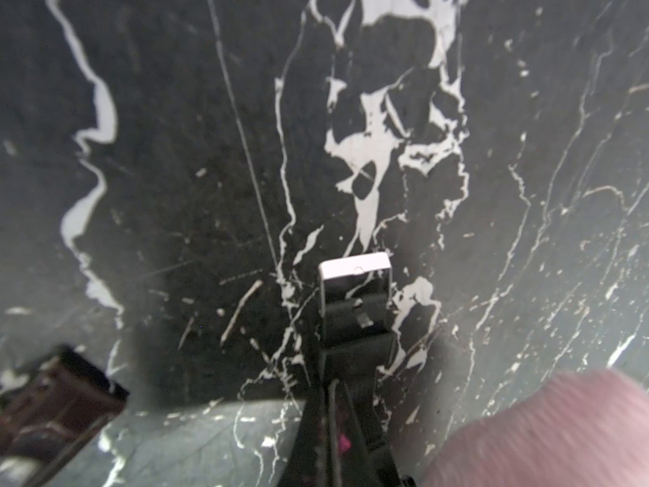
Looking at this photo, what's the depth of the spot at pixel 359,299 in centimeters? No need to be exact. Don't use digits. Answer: eight centimetres
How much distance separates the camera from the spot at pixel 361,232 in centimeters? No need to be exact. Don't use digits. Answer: eight centimetres
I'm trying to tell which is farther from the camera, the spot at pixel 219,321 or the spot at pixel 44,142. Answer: the spot at pixel 219,321
